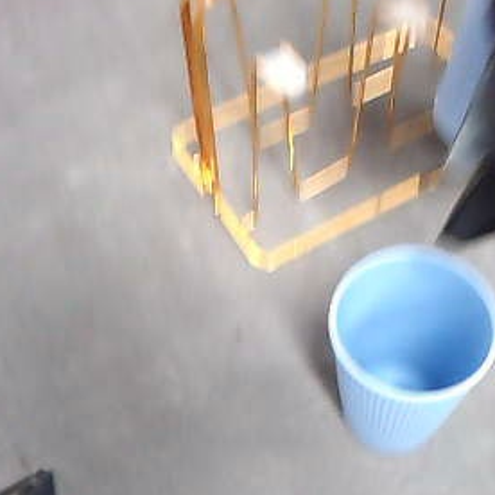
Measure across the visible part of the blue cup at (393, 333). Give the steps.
Physical span ≈ 8.3 cm
Edges: (337, 285), (465, 395)
Apparent span = √((465 − 337)² + (395 − 285)²) = 169 px
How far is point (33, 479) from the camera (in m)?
0.126
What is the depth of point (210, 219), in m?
0.559
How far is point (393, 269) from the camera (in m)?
0.424
